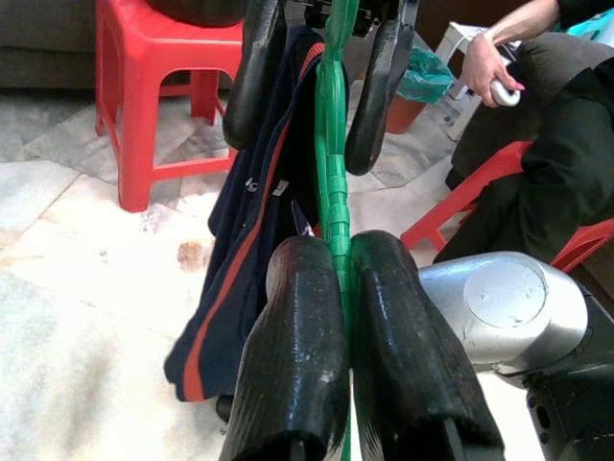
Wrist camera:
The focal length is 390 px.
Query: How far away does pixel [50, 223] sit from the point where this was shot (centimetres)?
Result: Its depth is about 88.9 cm.
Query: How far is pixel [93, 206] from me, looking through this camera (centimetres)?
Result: About 95.4 cm.
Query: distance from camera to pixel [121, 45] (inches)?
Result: About 30.6 in.
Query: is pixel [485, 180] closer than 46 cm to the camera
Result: no
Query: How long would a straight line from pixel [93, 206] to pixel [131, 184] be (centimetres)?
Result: 11.3 cm or so.
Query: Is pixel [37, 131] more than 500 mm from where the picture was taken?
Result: yes
